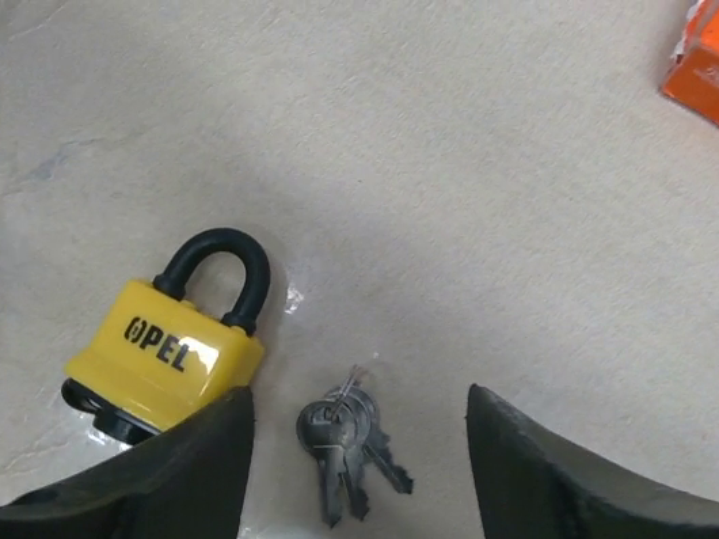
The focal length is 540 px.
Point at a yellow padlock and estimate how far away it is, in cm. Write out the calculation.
Location: (159, 359)
Edge pixels: (78, 409), (270, 275)
Apparent span = √((270 − 78)² + (409 − 275)²) = 234 px
Real span ≈ 7.0 cm
Depth = focal length × real span / apparent span = 540 × 7.0 / 234 = 16.2 cm
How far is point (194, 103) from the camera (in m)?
0.183
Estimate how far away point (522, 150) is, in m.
0.175
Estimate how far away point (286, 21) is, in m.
0.183
